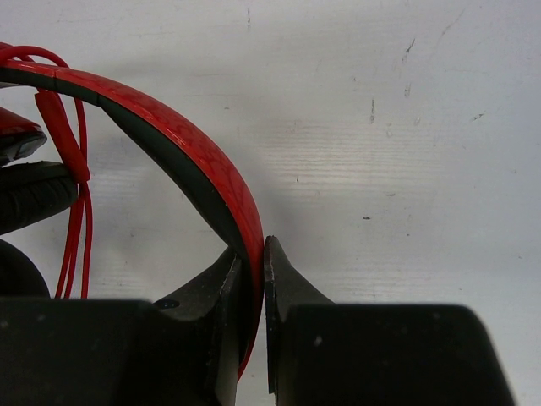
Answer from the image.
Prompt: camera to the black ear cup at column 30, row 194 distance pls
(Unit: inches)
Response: 5.3 inches

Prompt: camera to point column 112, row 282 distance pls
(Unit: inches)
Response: 9.6 inches

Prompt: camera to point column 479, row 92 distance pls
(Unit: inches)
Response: 7.9 inches

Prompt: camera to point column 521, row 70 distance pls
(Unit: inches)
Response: 7.8 inches

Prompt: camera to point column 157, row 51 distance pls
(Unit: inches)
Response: 9.2 inches

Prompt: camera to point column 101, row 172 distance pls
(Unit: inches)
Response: 9.6 inches

